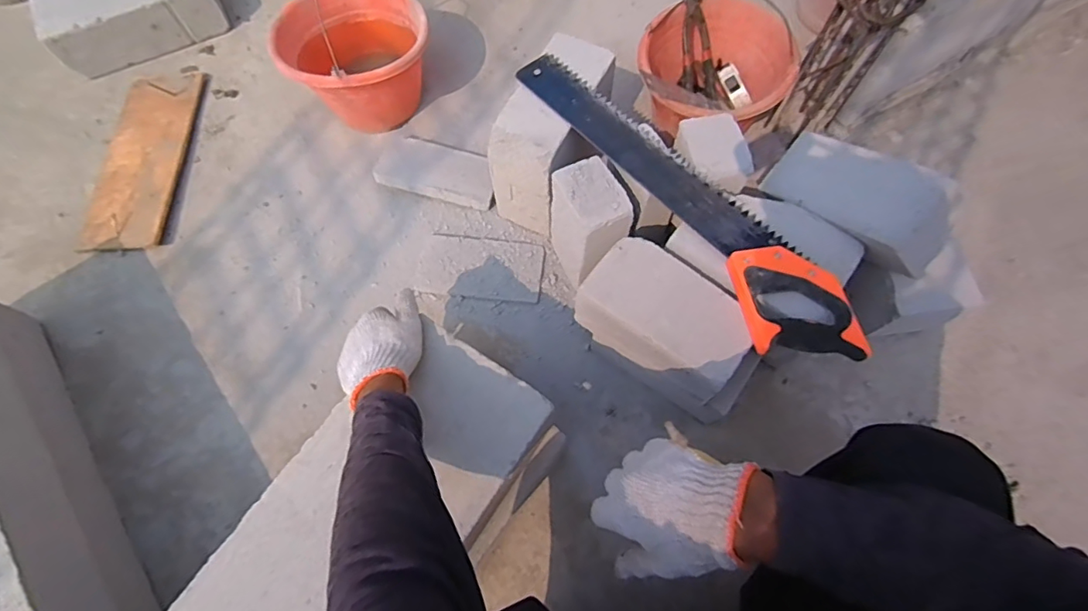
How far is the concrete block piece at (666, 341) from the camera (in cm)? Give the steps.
Edge pixels: (590, 272), (747, 381)
Physical size ~ 23.8 cm
Size in pixels = sqrt((747 - 590)**2 + (381 - 272)**2) = 191 px
Focal length ~ 520 px
Distance from the camera = focal length * physical size / size in pixels = 520 * 23.8 / 191 = 64.8 cm
